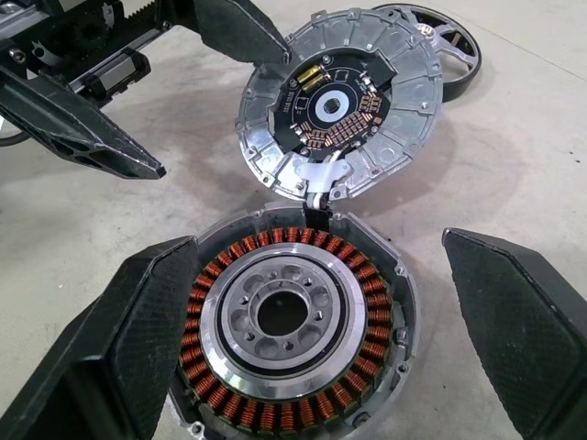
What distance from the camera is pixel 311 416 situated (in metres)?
0.11

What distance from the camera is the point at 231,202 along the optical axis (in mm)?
193

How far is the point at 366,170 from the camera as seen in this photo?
14.2 centimetres

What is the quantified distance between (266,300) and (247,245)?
2.6cm

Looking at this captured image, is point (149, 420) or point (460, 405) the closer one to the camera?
point (149, 420)

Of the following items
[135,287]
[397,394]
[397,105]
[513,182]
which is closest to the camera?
[135,287]

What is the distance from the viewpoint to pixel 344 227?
149 millimetres

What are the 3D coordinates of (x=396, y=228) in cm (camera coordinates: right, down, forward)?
(5.0, 0.4, 17.1)

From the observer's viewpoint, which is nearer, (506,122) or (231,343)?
(231,343)

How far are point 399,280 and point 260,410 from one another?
6.7cm

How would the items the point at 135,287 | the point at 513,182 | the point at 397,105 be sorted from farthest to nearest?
the point at 513,182
the point at 397,105
the point at 135,287

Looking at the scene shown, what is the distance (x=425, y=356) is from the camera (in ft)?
0.45

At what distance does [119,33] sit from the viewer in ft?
0.51

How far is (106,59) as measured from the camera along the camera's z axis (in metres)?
0.15

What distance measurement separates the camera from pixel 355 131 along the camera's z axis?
151 mm

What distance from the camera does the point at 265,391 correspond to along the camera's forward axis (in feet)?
0.37

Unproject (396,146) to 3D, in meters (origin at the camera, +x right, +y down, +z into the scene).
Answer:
(0.041, -0.028, 0.140)

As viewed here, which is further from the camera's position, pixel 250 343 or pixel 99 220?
pixel 99 220

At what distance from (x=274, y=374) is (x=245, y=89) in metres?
0.13

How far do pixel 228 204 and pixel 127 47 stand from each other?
0.280ft

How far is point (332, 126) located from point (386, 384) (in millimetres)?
102

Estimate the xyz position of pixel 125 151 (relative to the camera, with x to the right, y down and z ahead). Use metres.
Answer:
(-0.052, -0.021, 0.114)
